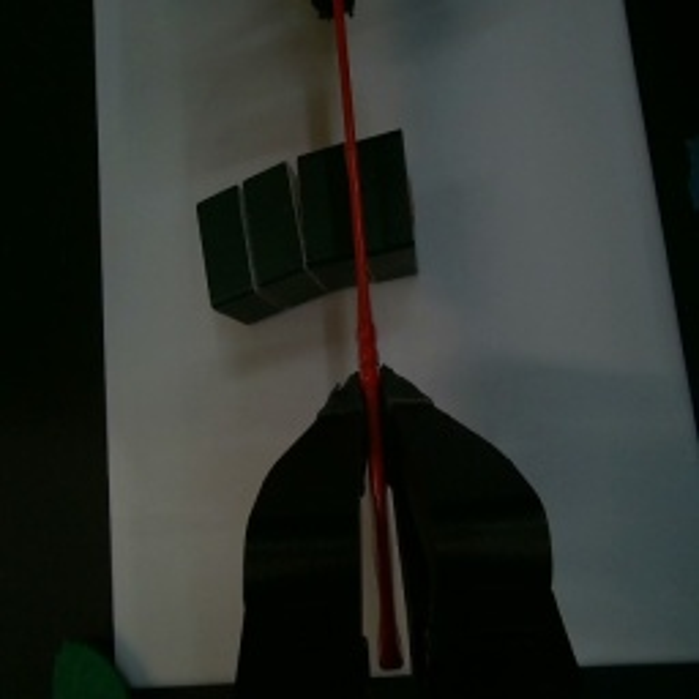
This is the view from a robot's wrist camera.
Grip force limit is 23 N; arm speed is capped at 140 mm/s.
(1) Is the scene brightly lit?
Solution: No, the scene is quite dim.
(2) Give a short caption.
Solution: A black gripper holds a thin red stick above dark blocks on a white surface.
(3) depth from camera for point [187, 471]
Use inches. No need to be exact. Number only.
Solution: 9
(4) When you look at this photo, can you tell me which of the two, point [277, 244] or point [342, 353], is positioned farther away from the camera that took it?
Solution: point [342, 353]
(5) What's the range from the camera to the point at [285, 241], in inches? No need to be exact. Number only.
Solution: 7
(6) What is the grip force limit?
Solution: 23 N
(7) I want to know how far point [132, 61] is from the camera. Use inches. No need to be exact. Number only.
Solution: 10
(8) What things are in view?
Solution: Dark green blocks, a thin red stick, black gripper jaws, a white surface
